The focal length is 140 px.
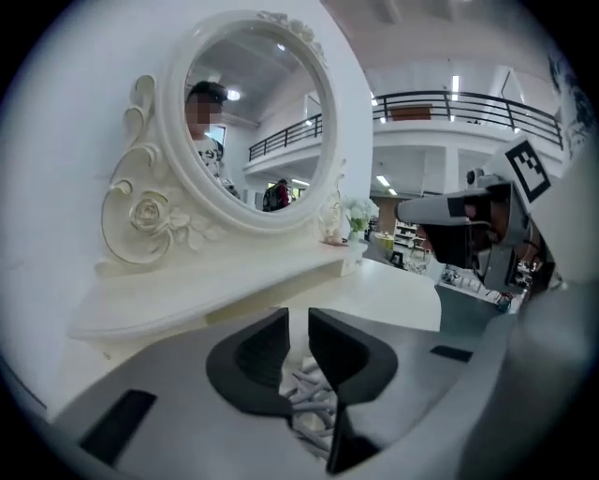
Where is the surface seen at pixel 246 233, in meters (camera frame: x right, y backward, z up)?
(-0.111, -0.294, 0.013)

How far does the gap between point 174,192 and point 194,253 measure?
112 millimetres

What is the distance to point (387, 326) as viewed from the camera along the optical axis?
6.7 cm

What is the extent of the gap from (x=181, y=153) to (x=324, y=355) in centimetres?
30.8

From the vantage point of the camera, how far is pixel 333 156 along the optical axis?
445 mm

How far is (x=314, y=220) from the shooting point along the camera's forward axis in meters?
0.46

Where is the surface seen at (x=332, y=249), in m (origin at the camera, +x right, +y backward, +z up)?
(0.107, -0.433, -0.031)

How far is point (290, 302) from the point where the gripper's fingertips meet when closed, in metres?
0.22

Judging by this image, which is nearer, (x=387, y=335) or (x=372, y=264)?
(x=387, y=335)

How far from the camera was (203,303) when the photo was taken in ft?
0.48

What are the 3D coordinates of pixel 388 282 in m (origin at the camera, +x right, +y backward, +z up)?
(0.301, -0.414, -0.142)

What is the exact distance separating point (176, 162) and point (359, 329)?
29.7 cm

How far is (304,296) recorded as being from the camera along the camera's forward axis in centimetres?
33.5

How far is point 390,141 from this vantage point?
217.7 centimetres

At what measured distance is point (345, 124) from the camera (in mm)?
495

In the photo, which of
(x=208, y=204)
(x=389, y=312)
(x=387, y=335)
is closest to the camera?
(x=387, y=335)

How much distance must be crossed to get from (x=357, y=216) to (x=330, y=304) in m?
0.37

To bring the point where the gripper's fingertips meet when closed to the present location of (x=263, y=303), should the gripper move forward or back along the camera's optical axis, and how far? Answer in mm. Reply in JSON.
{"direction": "forward", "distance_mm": 176}

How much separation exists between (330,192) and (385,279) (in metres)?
0.36

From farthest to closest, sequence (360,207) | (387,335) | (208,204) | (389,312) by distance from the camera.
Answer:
(360,207) > (389,312) > (208,204) > (387,335)

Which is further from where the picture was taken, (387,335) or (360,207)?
(360,207)

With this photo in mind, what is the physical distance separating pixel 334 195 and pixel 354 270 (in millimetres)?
285

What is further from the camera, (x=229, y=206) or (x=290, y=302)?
(x=290, y=302)

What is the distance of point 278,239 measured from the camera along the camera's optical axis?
0.36 meters

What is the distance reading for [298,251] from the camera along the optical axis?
39.7 centimetres

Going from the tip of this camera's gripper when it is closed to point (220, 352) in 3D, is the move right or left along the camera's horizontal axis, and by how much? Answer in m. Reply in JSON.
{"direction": "left", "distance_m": 0.043}

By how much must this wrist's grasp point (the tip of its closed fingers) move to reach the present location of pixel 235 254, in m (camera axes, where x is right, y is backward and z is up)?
(-0.143, -0.178, 0.022)
